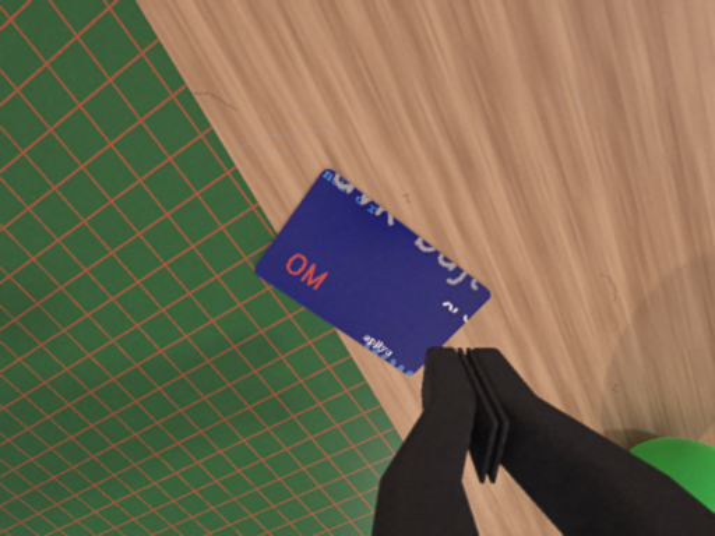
Please estimate how far the surface at [529, 81] lies from the card at [369, 274]. Straight line: 8.9 cm.
For this image, determine the depth of the surface at [341, 4]. 12.0 cm, roughly.
Which is closer: the card at [369, 274], the surface at [529, 81]? Going with the surface at [529, 81].
Which of the surface at [454, 66] or the surface at [504, 508] is the shorter distance from the camera? The surface at [454, 66] is in front.
